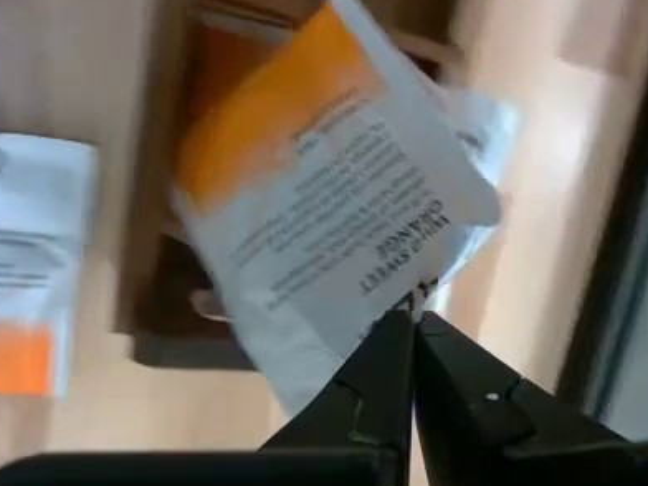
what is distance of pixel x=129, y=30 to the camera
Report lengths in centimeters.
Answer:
~15.7 cm.
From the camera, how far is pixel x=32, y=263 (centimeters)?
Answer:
~16.3 cm.
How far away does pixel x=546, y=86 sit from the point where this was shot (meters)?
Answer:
~0.205 m.
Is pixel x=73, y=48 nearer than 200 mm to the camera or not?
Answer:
Yes.
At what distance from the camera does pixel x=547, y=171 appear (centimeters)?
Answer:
~21.8 cm.
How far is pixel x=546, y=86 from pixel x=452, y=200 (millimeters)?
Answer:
~133 mm.
